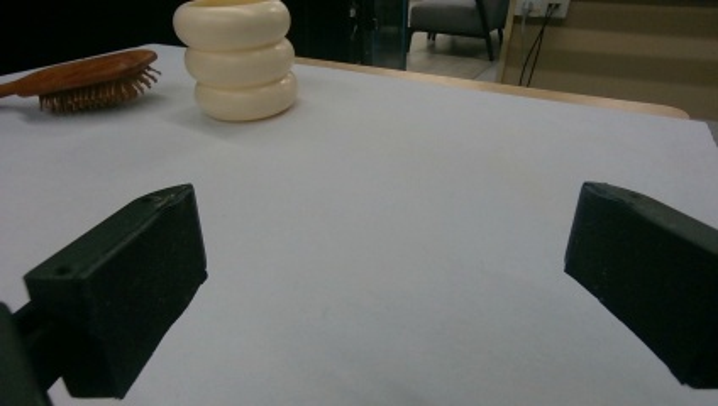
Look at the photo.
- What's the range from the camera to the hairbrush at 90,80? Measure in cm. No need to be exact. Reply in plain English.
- The range from the camera to the hairbrush at 90,80 is 36 cm.
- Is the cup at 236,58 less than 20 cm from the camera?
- No
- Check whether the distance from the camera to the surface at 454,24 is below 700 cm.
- Yes
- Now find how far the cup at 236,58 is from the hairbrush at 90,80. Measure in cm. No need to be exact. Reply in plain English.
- The hairbrush at 90,80 and the cup at 236,58 sit about 16 cm from each other.
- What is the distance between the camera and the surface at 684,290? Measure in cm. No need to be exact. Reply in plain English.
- The distance from the camera to the surface at 684,290 is 6 cm.
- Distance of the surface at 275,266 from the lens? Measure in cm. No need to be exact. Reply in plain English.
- In camera coordinates, the surface at 275,266 has a depth of 19 cm.
